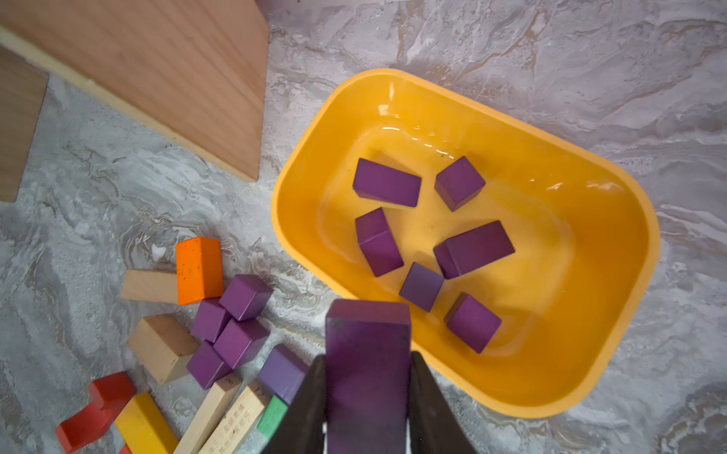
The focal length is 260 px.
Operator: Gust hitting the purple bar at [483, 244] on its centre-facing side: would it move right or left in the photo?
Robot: right
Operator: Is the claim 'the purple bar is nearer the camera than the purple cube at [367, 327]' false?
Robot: yes
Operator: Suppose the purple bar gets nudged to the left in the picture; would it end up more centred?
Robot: yes
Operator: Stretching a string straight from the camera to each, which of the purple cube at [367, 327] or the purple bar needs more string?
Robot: the purple bar
